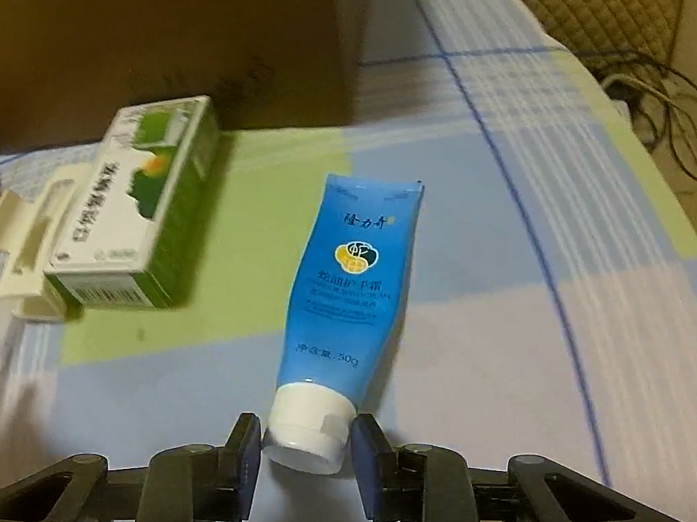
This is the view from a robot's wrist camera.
the blue hand cream tube seen at (x=354, y=265) span across (cm): 3.8
dist the blue hand cream tube seen at (x=354, y=265) to the white cap seen at (x=308, y=416) (cm): 7.6
estimated depth of the blue hand cream tube seen at (x=354, y=265) (cm): 19.8
